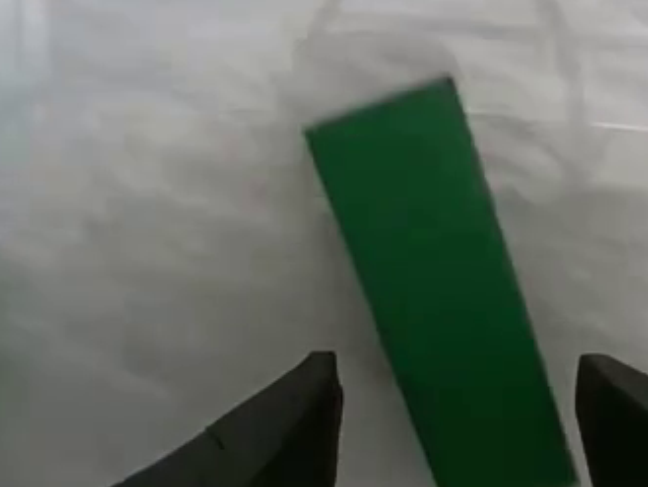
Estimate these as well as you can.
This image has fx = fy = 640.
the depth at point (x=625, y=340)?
12.5 cm
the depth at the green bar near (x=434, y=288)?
10.6 cm
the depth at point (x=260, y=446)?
7.2 cm
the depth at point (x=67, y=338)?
12.7 cm
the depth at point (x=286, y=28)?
11.6 cm
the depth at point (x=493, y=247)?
10.4 cm
